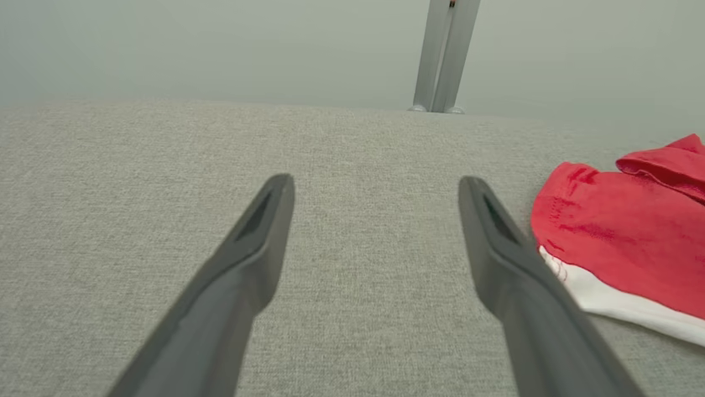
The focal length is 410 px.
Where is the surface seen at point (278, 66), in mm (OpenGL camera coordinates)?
(-123, 219, -668)

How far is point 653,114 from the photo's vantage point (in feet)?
2.43

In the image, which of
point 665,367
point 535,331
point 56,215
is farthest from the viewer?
point 56,215

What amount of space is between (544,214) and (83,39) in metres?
0.71

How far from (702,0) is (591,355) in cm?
83.6

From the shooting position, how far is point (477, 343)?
20.0 centimetres

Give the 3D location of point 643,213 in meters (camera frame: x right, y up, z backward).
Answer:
(0.172, -0.009, -0.239)

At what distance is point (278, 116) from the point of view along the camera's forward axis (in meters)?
0.38

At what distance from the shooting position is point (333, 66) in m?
0.67

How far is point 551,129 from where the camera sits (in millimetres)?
398

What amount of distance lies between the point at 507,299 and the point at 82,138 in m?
0.35

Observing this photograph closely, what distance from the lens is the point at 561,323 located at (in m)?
0.07

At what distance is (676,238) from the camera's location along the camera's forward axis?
0.23 metres

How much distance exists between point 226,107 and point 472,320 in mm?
297

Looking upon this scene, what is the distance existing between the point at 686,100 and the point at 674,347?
29.04 inches

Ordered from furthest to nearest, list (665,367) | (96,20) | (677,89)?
(677,89)
(96,20)
(665,367)

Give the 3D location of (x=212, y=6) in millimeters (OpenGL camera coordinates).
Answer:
(-213, 293, -604)

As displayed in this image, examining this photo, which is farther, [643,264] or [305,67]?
[305,67]

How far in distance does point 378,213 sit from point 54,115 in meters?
0.31

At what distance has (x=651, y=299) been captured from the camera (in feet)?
0.71

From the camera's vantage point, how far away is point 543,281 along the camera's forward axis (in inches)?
3.02

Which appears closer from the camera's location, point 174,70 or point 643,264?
point 643,264

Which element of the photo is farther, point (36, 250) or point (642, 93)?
point (642, 93)
